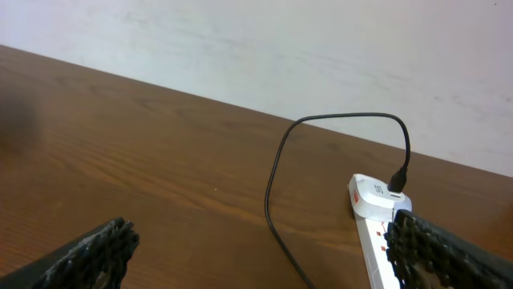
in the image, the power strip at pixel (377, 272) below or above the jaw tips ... below
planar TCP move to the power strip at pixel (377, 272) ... 13.2 cm right / 17.1 cm down
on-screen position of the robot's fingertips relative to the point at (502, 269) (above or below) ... above
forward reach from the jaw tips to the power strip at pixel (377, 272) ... 12.4 cm
